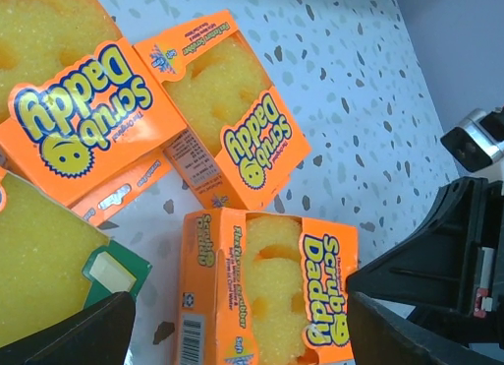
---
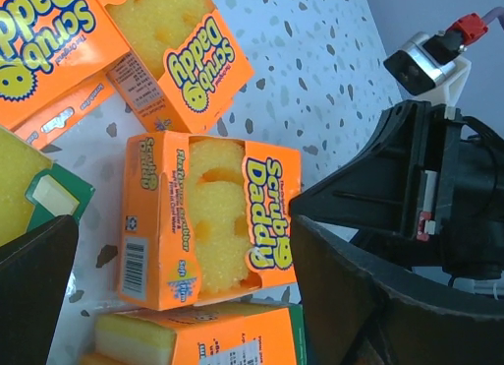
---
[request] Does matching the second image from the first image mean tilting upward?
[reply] no
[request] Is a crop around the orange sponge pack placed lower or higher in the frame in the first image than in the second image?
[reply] lower
